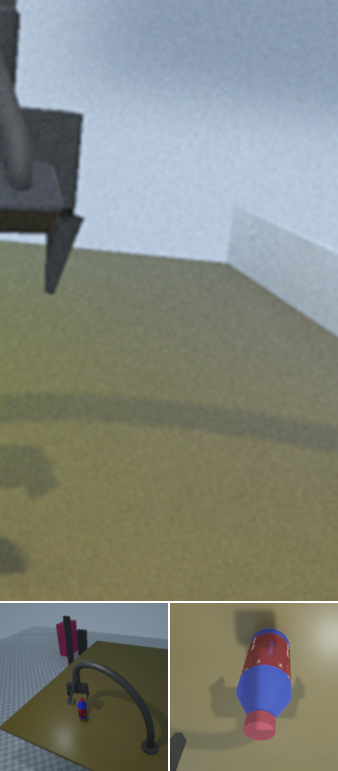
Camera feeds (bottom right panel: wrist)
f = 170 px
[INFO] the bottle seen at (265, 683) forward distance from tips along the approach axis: 65 millimetres.
